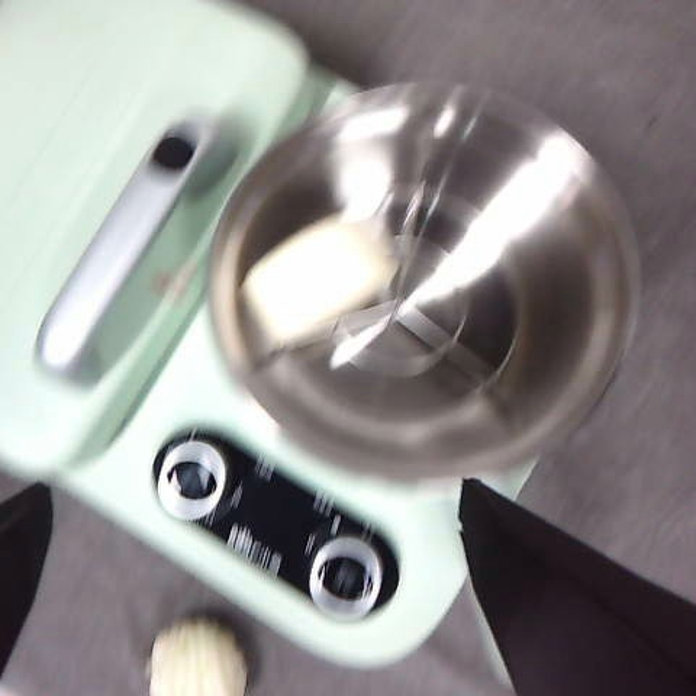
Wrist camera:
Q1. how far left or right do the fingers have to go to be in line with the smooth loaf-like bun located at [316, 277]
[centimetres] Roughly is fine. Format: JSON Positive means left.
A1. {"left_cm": -2}

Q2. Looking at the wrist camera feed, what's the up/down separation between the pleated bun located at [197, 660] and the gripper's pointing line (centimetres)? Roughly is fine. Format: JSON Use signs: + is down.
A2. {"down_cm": 21}

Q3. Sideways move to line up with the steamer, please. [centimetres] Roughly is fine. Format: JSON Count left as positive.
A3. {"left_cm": -11}

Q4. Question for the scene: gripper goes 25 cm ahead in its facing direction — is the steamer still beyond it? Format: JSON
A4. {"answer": false}

